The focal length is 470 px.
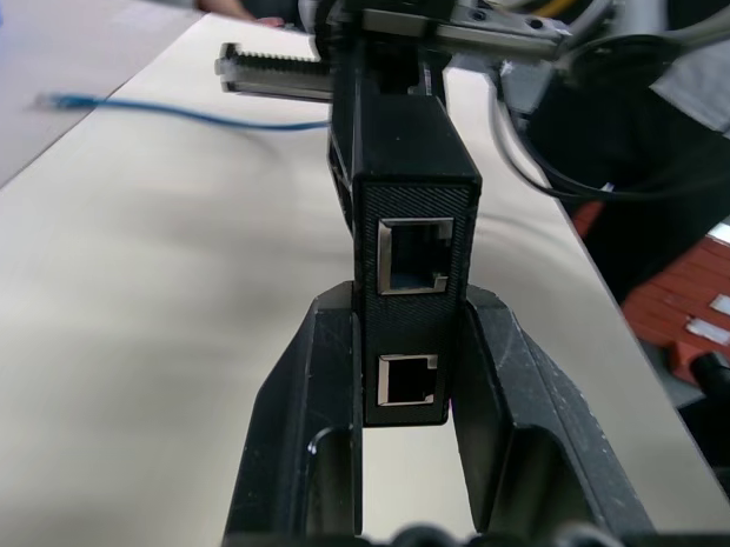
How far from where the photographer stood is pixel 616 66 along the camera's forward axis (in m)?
0.174

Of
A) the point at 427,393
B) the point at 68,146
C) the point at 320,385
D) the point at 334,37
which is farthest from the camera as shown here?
the point at 68,146

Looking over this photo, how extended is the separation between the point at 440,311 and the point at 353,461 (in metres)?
0.031

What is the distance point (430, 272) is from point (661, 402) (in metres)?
0.256

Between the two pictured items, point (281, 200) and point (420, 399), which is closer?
point (420, 399)

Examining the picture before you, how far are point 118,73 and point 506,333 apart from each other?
18.23 inches

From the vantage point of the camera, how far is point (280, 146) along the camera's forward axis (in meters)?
0.369

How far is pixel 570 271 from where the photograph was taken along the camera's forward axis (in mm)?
348

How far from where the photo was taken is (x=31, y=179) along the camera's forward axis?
282mm

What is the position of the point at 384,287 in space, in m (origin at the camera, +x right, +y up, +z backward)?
(0.003, -0.002, -0.080)

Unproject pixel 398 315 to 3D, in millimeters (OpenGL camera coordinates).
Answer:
(6, -8, -83)

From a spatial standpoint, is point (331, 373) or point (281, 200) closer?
point (331, 373)

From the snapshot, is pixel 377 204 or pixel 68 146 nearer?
pixel 377 204

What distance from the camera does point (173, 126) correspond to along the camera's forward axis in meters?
0.364

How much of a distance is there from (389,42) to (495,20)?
36 millimetres

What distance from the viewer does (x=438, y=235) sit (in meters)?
0.077

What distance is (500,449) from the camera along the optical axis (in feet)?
0.208

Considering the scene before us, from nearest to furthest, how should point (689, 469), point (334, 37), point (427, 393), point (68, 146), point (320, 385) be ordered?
1. point (320, 385)
2. point (427, 393)
3. point (334, 37)
4. point (689, 469)
5. point (68, 146)

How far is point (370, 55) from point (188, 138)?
253mm

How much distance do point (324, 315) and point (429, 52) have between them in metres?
0.106

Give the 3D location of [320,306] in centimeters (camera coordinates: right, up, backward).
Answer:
(-0.8, -0.6, -8.4)

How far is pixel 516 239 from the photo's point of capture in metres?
0.362

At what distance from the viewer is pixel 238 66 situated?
157mm
